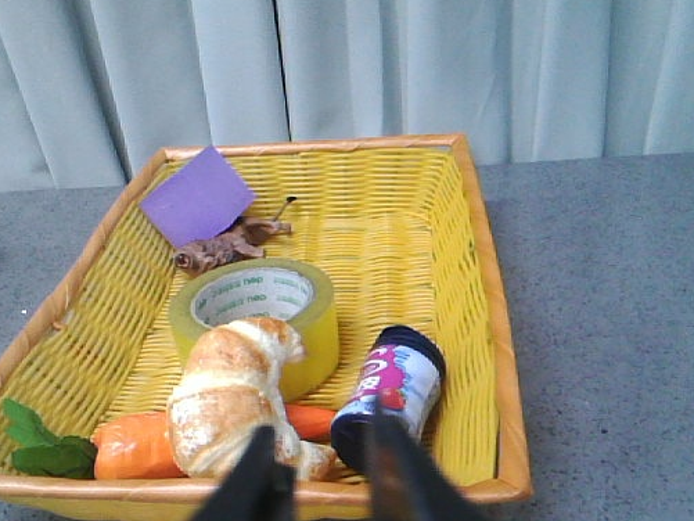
**Question:** If the orange carrot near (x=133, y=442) is struck on the side facing toward the tape, which way does it get knocked from the camera's view, left or right?
**Answer:** Left.

**Question:** Which side of the orange carrot, left or right as the camera sees it, would you poke so that it slides farther from the tape?
**Answer:** Right.

